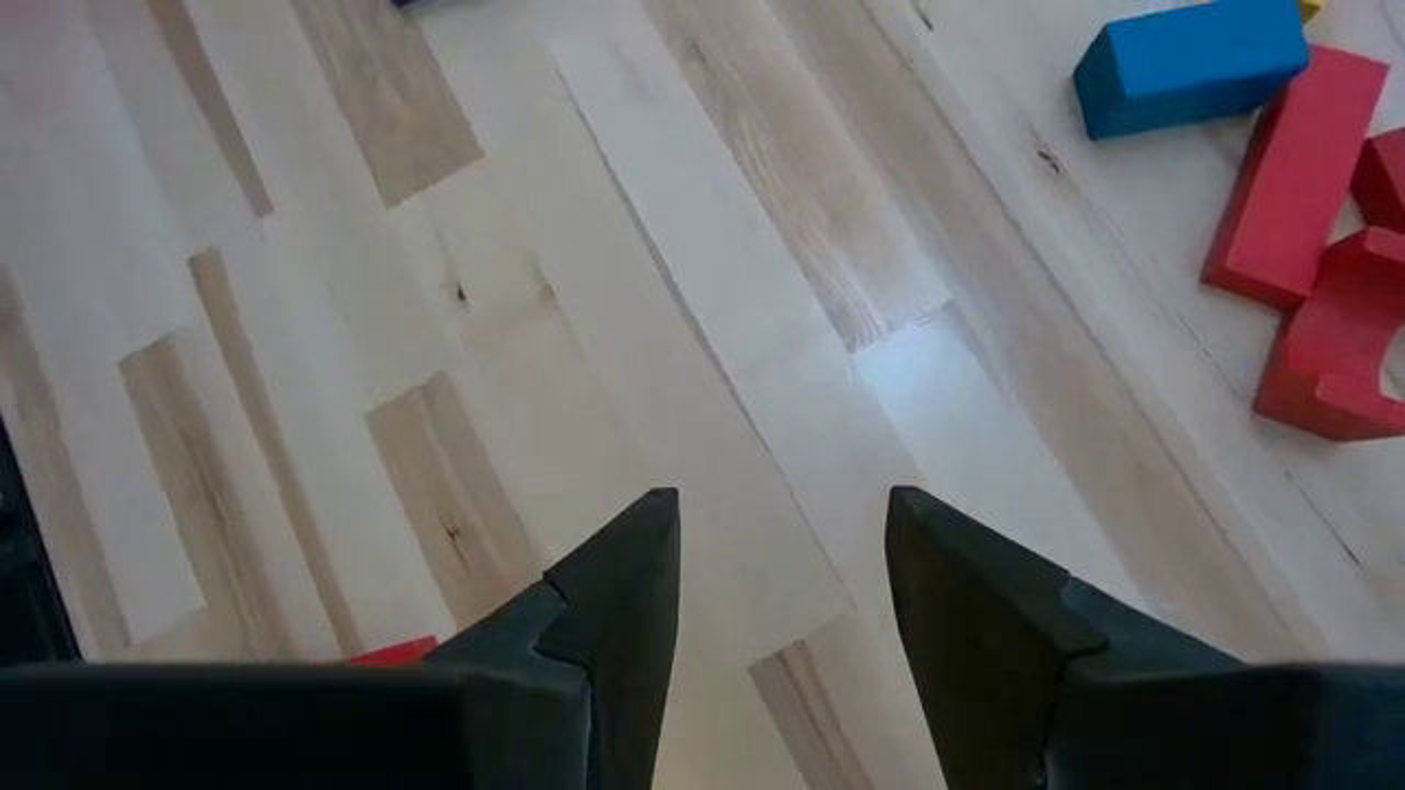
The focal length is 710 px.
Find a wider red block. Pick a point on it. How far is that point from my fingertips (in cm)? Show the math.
Where the fingertips would meet: pixel (782, 521), depth: about 10.9 cm
Wider red block: pixel (1320, 385), depth: about 21.8 cm
Forward = object depth - fingertip depth = 21.8 - 10.9 = 10.9 cm
Right of the fingertips: about 17.8 cm
Down from the fingertips: about -2.3 cm
Straight-line distance = sqrt(forward^2 + right^2 + down^2) = sqrt(10.9^2 + 17.8^2 + (-2.3)^2) = 21.0 cm
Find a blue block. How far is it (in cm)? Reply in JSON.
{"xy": [1193, 64], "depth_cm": 23.6}
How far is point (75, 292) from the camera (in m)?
0.300
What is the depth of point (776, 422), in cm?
26.1
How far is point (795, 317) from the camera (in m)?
0.266
